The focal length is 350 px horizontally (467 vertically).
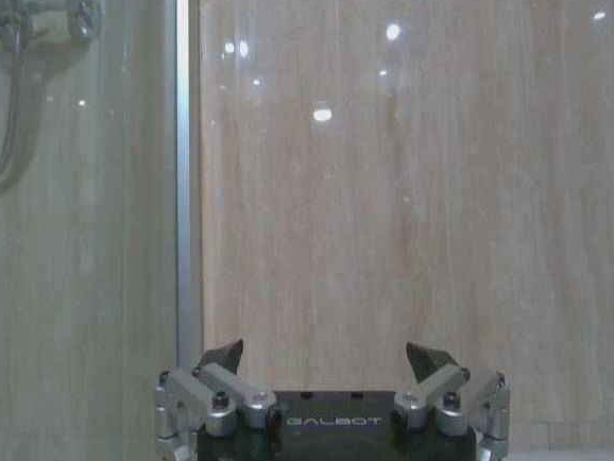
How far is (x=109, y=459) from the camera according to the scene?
0.430 metres

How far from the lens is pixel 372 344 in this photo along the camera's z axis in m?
0.568

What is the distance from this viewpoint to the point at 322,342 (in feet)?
1.874

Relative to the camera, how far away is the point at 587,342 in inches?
21.55

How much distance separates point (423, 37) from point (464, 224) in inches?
10.39

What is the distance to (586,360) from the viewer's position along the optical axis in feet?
1.785

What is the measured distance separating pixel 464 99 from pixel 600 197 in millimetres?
257

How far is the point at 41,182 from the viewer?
25.14 inches

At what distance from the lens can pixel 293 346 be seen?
0.572 metres

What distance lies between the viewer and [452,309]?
1.874 ft

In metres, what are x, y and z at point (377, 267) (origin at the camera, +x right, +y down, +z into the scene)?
(0.119, 0.048, 0.585)

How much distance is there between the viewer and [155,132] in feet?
1.829

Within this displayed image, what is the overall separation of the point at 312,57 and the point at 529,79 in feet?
1.265

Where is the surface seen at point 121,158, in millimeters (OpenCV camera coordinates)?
(-277, -79, 517)

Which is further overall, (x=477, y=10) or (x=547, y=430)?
(x=477, y=10)

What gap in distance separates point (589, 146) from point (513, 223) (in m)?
0.166

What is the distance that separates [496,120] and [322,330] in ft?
1.348

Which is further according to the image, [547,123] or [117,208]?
[547,123]

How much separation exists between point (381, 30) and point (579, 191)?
15.76 inches

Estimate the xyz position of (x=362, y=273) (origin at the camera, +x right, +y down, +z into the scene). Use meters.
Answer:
(0.093, 0.056, 0.585)
